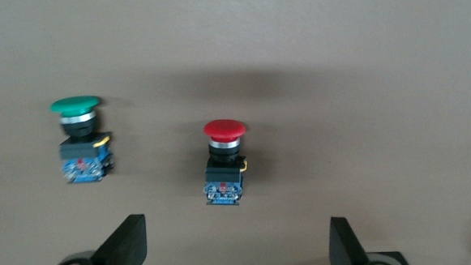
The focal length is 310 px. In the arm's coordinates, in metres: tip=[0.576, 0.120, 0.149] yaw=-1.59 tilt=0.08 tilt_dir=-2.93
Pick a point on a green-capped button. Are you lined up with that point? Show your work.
Green-capped button: at (78, 105)
Going straight down, the gripper lands at: (246, 140)
Gap right in the image ≈ -0.148 m
Gap up in the image ≈ 0.043 m
Image right, in the arm's axes = (cos(yaw), sin(yaw)) = (cos(-1.59), sin(-1.59)) = (-0.019, -1.000)
Image up, in the arm's axes = (-sin(yaw), cos(yaw)) = (1.000, -0.019)
Move = gap right · image right + gap up · image up = -0.148 · (-0.019, -1.000) + 0.043 · (1.000, -0.019) = (0.046, 0.147) m
Goal = tip + move = (0.576, 0.120) + (0.046, 0.147) = (0.622, 0.267) m
Length of the move = √(0.046² + 0.147²) = 0.154 m
Lined up (within 0.02 m)? 0.154 ≥ 0.02, so no
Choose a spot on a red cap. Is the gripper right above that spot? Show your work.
Red cap: at (222, 130)
Going straight down, the gripper lands at: (246, 140)
Gap right in the image ≈ -0.021 m
Gap up in the image ≈ 0.018 m
Image right, in the arm's axes = (cos(yaw), sin(yaw)) = (cos(-1.59), sin(-1.59)) = (-0.019, -1.000)
Image up, in the arm's axes = (-sin(yaw), cos(yaw)) = (1.000, -0.019)
Move = gap right · image right + gap up · image up = -0.021 · (-0.019, -1.000) + 0.018 · (1.000, -0.019) = (0.018, 0.021) m
Goal = tip + move = (0.576, 0.120) + (0.018, 0.021) = (0.594, 0.141) m
Length of the move = √(0.018² + 0.021²) = 0.028 m
Lined up (within 0.02 m)? 0.028 ≥ 0.02, so no
